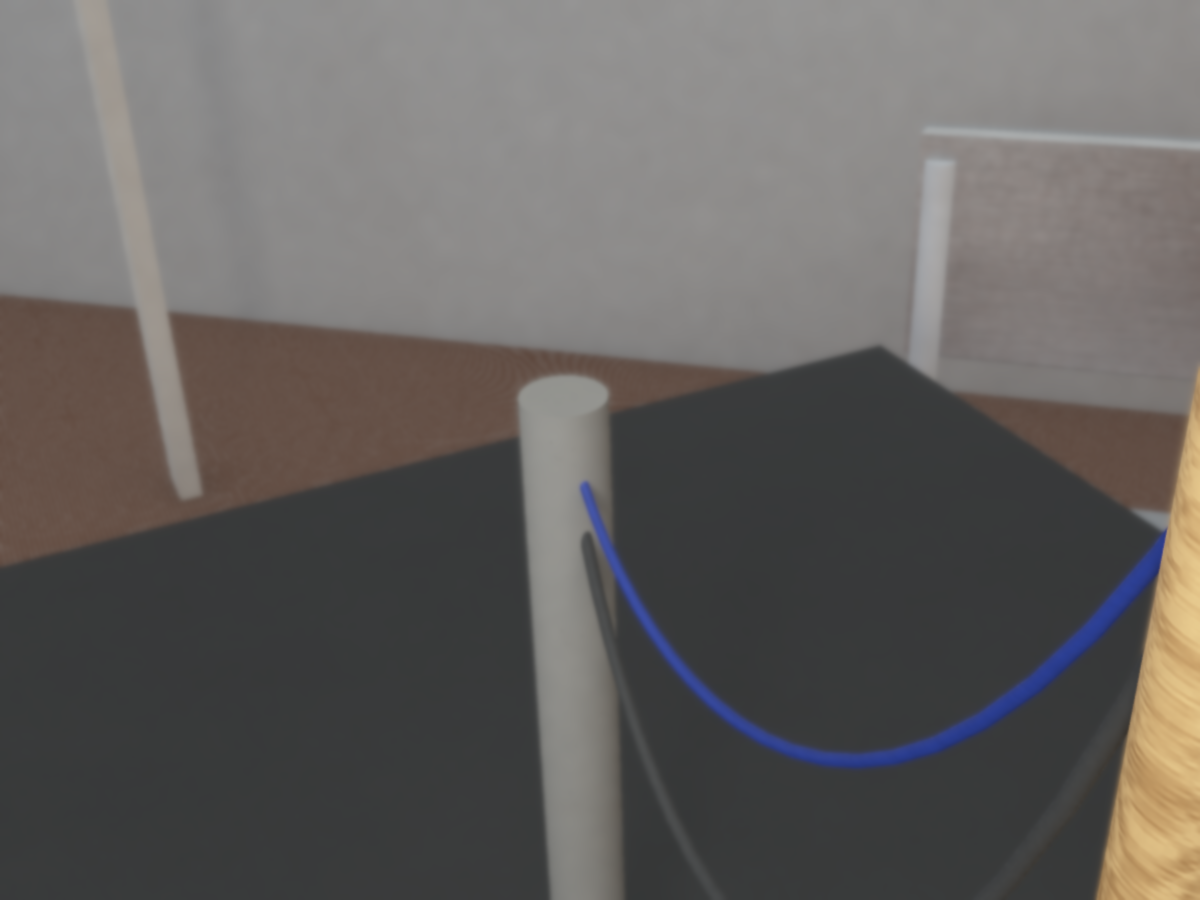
Which is closer to the camera if you compare the point at (554, 776) and the point at (144, 89)?
the point at (554, 776)
Between the point at (261, 30) and the point at (578, 662), which is further from where the shot was taken?
the point at (261, 30)
Please tell me the depth of the point at (620, 610) as seen from the camera.
approximately 0.82 m
Distance of the point at (194, 27) from the lens?
approximately 2.79 m
i need the depth for the point at (107, 268)
approximately 3.13 m
